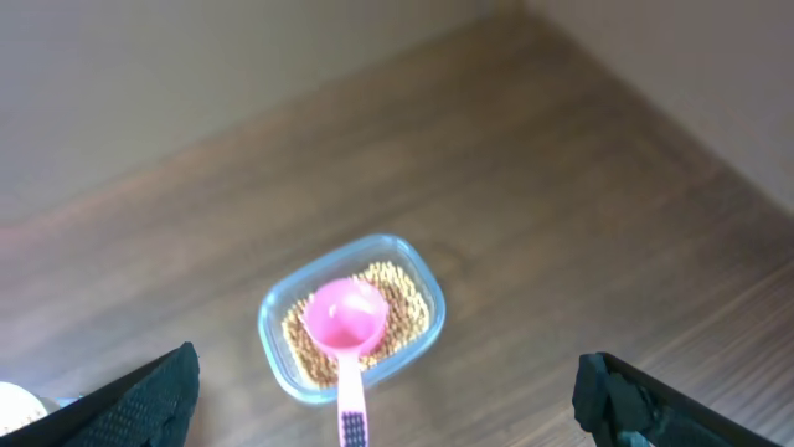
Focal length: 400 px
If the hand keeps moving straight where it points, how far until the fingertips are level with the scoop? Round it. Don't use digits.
twenty-four centimetres
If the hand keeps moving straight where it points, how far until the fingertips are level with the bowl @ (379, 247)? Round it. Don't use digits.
twenty-eight centimetres
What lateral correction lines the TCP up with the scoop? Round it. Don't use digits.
five centimetres to the left
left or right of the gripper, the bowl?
left
